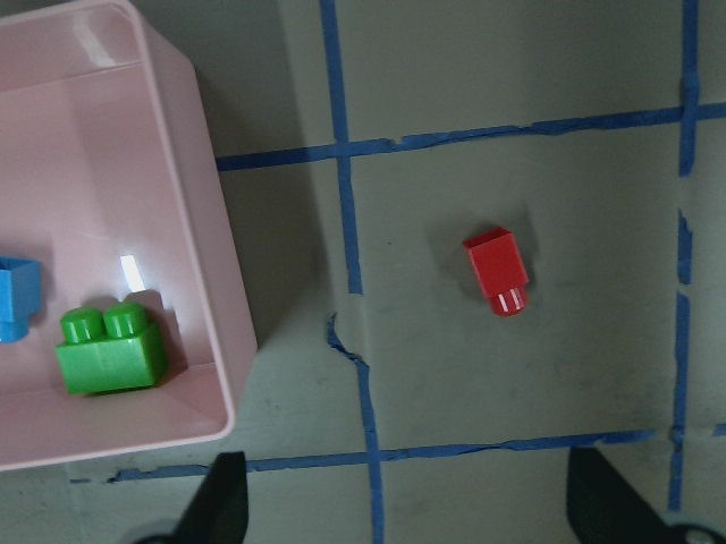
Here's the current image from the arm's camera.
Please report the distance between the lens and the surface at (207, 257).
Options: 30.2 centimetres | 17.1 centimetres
30.2 centimetres
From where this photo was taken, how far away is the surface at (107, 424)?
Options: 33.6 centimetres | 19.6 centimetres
33.6 centimetres
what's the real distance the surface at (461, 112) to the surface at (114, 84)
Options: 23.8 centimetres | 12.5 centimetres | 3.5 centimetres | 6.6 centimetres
23.8 centimetres
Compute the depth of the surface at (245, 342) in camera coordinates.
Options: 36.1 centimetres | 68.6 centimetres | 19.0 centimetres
36.1 centimetres
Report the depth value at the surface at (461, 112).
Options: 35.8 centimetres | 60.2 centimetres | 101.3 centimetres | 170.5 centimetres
35.8 centimetres
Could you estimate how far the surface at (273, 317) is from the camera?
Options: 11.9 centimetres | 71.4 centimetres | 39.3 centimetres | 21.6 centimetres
39.3 centimetres
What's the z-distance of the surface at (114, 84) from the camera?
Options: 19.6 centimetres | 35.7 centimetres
35.7 centimetres
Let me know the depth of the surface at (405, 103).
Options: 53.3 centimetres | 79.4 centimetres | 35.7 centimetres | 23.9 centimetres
35.7 centimetres
